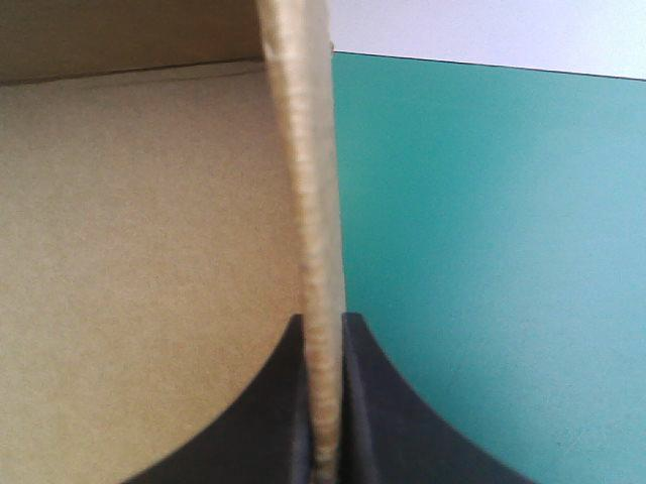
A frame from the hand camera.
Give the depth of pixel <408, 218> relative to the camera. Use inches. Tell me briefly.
From where the picture was taken, pixel <408, 218> is about 18.0 in away.
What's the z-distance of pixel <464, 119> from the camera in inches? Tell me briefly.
The distance from the camera to pixel <464, 119> is 19.1 in.
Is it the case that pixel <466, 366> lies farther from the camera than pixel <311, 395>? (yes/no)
yes
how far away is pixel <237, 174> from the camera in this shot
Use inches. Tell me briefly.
The camera sees pixel <237, 174> at a depth of 8.1 in.
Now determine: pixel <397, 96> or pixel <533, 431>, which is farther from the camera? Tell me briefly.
Of the pair pixel <397, 96> and pixel <533, 431>, the one farther out is pixel <397, 96>.
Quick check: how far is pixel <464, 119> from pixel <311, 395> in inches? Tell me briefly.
As the crow flies, pixel <464, 119> to pixel <311, 395> is 17.5 in.
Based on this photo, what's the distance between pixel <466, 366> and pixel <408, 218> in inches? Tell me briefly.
The real-world distance between pixel <466, 366> and pixel <408, 218> is approximately 5.5 in.
